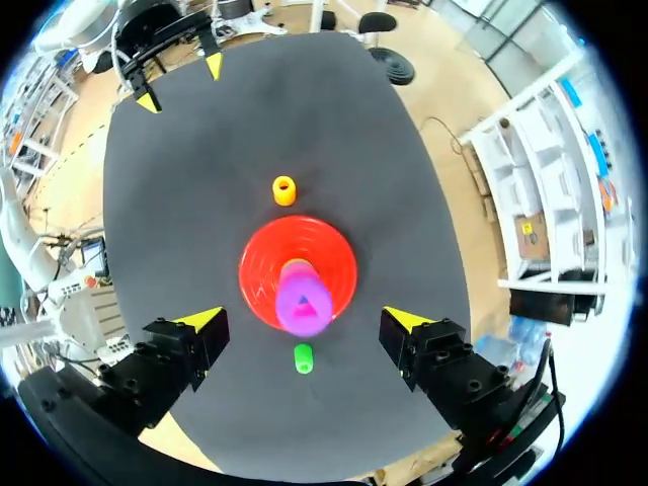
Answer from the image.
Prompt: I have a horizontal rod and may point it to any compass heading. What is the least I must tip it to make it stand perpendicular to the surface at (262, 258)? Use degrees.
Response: 87°

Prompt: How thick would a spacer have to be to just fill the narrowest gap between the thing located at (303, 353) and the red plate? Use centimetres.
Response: 3.9 centimeters

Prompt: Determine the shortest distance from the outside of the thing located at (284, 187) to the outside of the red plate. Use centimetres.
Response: 1.8 centimeters

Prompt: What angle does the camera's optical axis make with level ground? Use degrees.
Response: 83°

